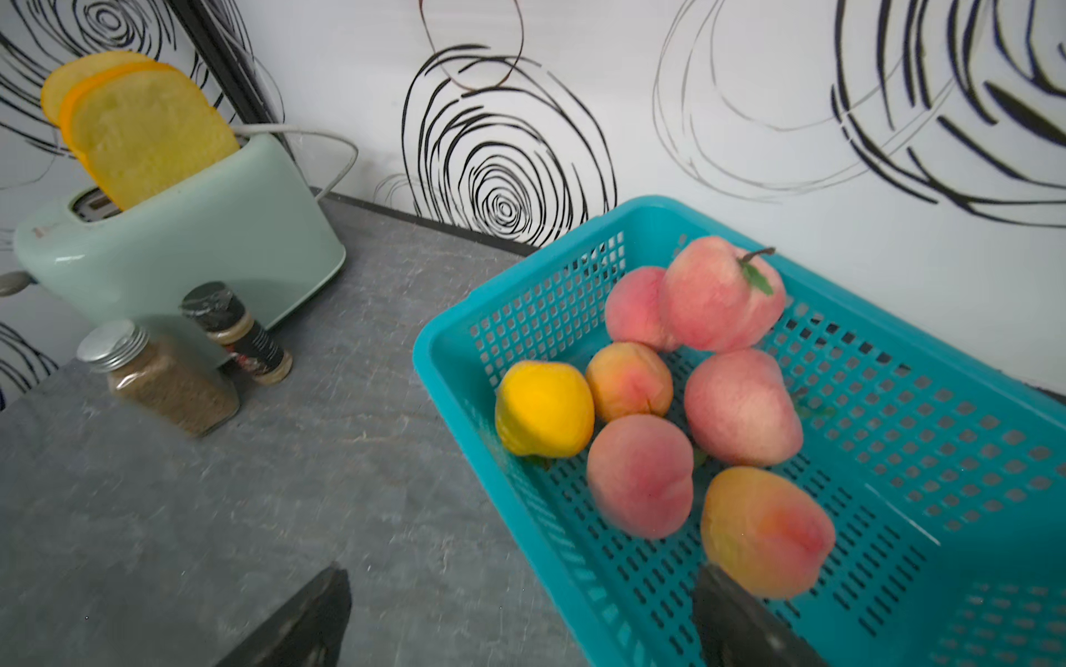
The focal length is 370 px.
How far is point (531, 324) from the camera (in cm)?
32.7
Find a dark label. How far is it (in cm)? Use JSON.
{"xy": [257, 353], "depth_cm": 36.8}
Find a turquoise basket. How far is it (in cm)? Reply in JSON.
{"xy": [930, 462], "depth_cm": 24.0}
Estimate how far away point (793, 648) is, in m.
0.06
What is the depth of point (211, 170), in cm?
34.3
